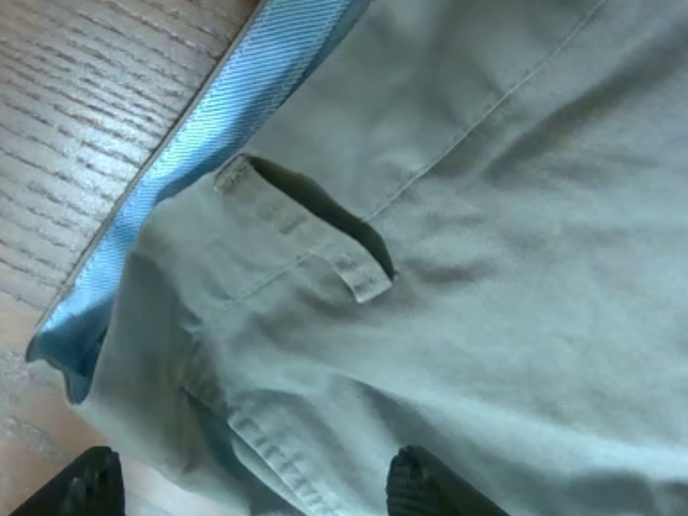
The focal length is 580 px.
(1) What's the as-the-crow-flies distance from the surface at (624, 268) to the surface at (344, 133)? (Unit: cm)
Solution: roughly 8.9 centimetres
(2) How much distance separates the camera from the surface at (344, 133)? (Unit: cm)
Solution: roughly 14.5 centimetres
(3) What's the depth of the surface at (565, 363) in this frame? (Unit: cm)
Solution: roughly 18.9 centimetres
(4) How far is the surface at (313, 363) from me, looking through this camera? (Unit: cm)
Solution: roughly 17.7 centimetres
